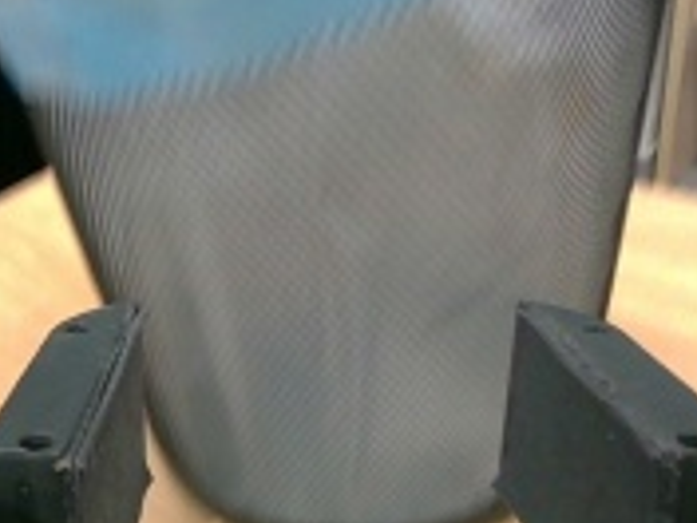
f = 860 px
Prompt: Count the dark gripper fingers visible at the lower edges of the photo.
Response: Two fingers

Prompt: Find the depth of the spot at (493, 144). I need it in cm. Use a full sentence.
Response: The estimated depth of the spot at (493, 144) from the camera is 22.9 centimeters.

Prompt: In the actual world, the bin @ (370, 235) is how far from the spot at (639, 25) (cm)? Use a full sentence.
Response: distance from the bin @ (370, 235) to the spot at (639, 25) is roughly 9.7 centimeters

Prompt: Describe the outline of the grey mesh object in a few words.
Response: Tapered, with rounded bottom corners

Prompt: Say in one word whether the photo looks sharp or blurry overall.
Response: Blurry

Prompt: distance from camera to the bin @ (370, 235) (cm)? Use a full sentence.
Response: From the viewpoint of this photo, the bin @ (370, 235) is 23.5 centimeters away.

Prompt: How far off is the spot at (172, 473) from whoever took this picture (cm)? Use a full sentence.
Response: Along the camera's viewing axis, the spot at (172, 473) is 35.2 centimeters out.

